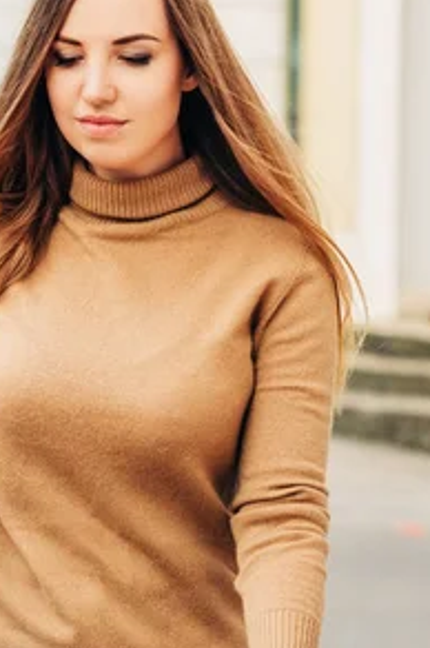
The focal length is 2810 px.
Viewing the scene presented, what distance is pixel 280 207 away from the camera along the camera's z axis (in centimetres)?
328

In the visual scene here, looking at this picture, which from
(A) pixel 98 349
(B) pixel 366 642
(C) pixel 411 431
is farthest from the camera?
(C) pixel 411 431

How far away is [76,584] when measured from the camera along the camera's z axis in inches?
124

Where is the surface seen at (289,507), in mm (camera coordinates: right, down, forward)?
(83, 204, 3146)

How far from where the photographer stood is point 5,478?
10.5ft

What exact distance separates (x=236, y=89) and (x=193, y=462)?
1.49 ft

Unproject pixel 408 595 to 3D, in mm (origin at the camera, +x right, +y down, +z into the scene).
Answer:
(679, 951, 9900)

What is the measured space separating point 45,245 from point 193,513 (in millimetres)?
381

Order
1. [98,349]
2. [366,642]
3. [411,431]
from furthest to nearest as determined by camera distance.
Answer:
[411,431] → [366,642] → [98,349]

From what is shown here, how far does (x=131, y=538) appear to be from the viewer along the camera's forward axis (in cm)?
317

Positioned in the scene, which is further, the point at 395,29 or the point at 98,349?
the point at 395,29

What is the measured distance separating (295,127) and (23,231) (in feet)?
42.2

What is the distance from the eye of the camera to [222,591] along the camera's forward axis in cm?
323

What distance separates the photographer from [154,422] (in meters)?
3.13

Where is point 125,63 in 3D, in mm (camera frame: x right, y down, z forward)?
(-102, -297, 3198)

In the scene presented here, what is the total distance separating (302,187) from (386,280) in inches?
499

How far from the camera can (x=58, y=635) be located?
124 inches

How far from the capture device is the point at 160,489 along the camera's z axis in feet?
10.4

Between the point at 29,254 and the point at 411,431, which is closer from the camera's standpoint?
the point at 29,254

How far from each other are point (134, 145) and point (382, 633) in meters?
6.07

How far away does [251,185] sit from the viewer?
3.34m

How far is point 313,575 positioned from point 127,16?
66 centimetres
